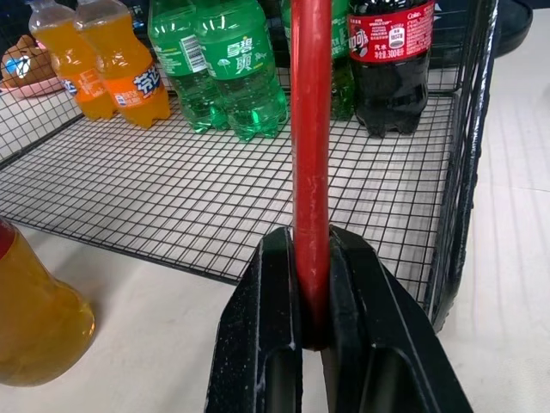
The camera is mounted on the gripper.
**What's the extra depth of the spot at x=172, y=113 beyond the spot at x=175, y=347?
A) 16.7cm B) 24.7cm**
B

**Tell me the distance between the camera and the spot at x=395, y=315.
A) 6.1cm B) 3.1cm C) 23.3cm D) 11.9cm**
A

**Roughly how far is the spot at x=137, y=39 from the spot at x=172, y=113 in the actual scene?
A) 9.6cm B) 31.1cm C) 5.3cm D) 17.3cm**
A

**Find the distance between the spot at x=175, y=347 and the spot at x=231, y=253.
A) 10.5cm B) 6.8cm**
B

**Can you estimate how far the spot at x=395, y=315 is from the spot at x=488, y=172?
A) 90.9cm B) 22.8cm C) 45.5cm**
B

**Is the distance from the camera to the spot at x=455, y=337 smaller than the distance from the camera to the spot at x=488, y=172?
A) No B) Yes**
B

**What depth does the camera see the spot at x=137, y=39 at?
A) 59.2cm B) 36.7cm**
B

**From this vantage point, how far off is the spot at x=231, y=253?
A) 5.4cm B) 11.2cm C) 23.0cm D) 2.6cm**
C

